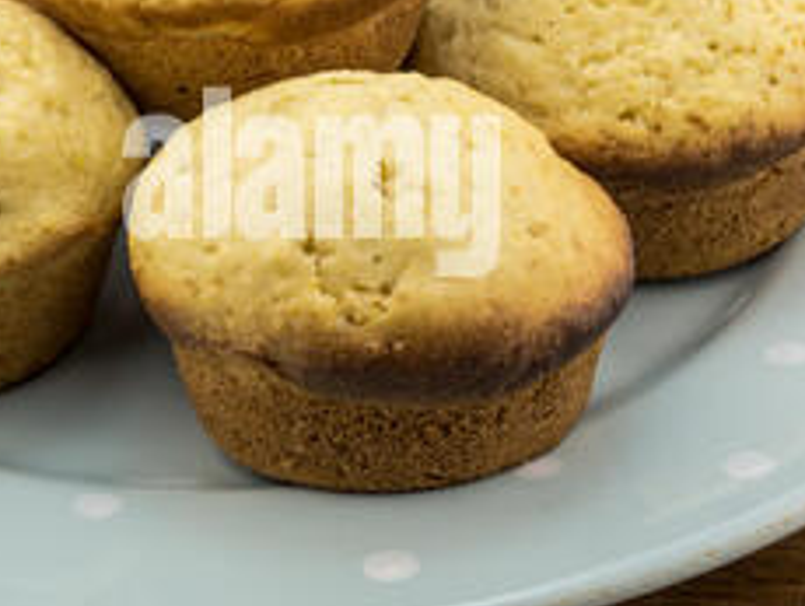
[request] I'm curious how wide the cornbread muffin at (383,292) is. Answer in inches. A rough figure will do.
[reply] 3 in
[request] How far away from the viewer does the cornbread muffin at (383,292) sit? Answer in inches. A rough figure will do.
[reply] 16 in
